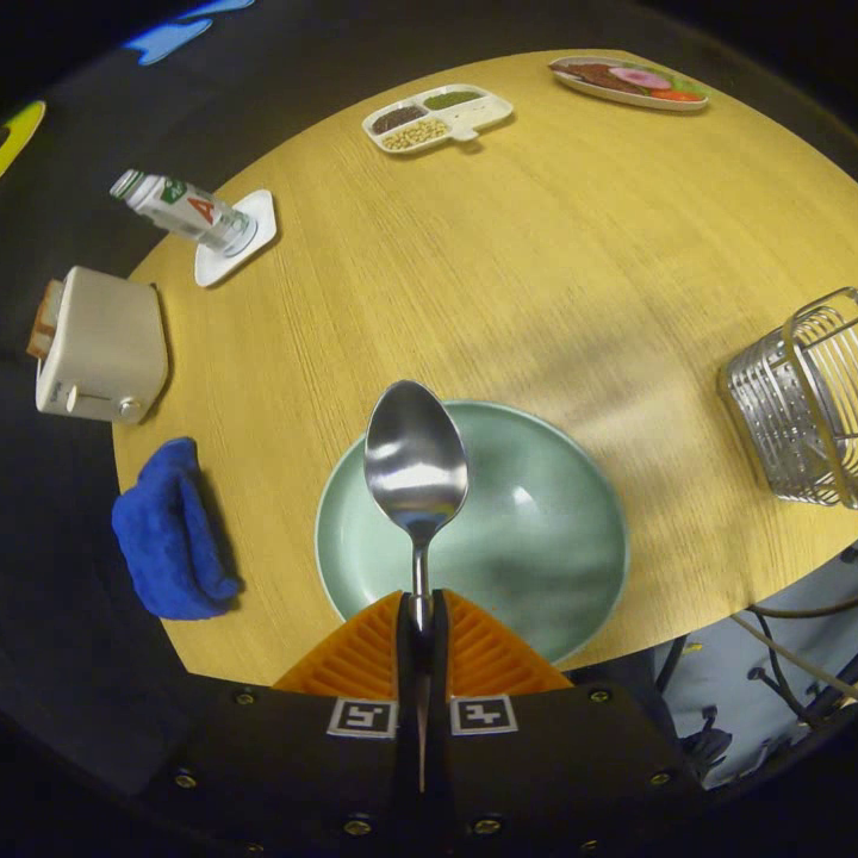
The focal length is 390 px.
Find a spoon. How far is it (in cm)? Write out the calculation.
Position in the image: (412, 448)
Edges: (388, 518), (467, 491)
Apparent span = √((467 − 388)² + (518 − 491)²) = 83 px
Real span ≈ 3.2 cm
Distance from the camera = focal length × real span / apparent span = 390 × 3.2 / 83 = 15.0 cm
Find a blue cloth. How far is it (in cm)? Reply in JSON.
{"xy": [185, 588], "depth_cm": 26.9}
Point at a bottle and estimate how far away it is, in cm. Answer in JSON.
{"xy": [180, 206], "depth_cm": 26.2}
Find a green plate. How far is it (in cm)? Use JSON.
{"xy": [529, 552], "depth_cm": 22.9}
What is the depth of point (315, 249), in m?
0.330
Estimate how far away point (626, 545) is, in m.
0.190
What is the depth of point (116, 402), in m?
0.339
